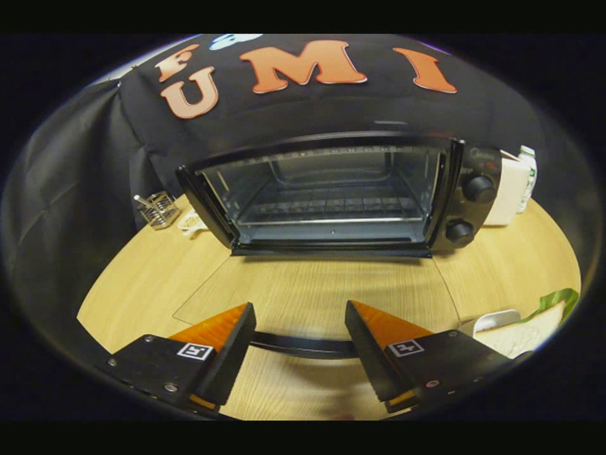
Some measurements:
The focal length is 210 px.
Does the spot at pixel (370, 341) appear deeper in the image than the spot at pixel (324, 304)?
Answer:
No
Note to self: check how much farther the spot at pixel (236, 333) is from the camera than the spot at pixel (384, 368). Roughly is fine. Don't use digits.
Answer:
Thirty-four millimetres
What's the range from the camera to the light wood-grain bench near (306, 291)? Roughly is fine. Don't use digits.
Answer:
Two hundred seventy-five millimetres
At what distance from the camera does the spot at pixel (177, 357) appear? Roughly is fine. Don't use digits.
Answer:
Fifty-seven millimetres
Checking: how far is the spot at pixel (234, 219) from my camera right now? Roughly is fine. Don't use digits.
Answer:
Three hundred thirty-eight millimetres
